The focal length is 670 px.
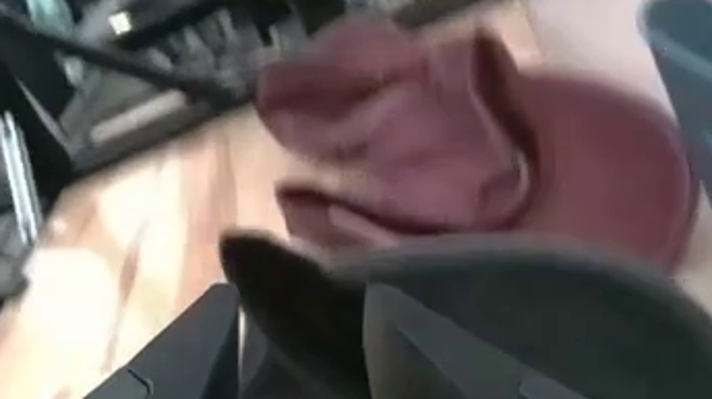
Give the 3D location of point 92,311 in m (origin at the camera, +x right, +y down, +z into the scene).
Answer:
(-0.205, 0.087, 0.500)

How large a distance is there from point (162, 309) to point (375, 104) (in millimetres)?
238

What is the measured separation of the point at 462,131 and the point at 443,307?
0.23 metres

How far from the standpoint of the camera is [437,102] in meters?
0.50

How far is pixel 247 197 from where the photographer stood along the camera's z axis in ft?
1.84

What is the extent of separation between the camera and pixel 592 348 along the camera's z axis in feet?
0.81

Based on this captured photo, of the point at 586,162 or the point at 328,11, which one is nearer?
the point at 586,162

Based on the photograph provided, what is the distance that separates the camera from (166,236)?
21.99 inches

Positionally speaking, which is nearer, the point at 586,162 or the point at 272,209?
the point at 586,162

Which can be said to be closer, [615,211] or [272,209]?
[615,211]

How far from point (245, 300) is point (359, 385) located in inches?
2.20

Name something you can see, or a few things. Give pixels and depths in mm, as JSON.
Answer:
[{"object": "dark cloth", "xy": [547, 311], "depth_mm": 249}]

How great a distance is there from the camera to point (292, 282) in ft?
0.89

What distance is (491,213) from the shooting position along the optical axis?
1.307ft

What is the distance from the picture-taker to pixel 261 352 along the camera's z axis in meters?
0.33

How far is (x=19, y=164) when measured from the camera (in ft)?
2.31

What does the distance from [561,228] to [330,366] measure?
0.525 ft

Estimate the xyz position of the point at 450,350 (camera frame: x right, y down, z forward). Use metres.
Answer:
(0.011, 0.018, 0.083)
